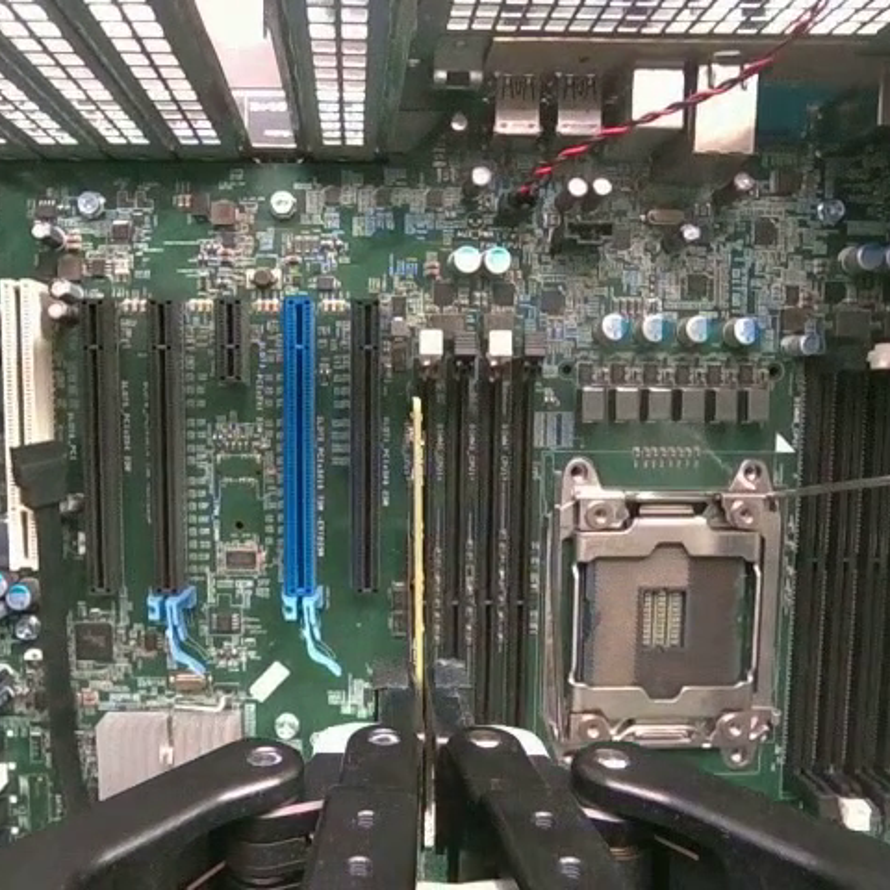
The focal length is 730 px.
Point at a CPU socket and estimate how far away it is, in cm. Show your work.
Pixel: (662, 579)
Edge pixels: (544, 610), (777, 614)
Size in pixels = sqrt((777 - 544)^2 + (614 - 610)^2) = 233 px
True size: about 7.6 cm
Depth = focal length * true size / size in pixels = 730 * 7.6 / 233 = 23.8 cm
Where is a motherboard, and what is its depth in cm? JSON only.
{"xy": [386, 416], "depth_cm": 22.6}
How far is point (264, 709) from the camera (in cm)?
23.4
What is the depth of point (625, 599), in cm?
23.0
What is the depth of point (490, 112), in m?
0.21
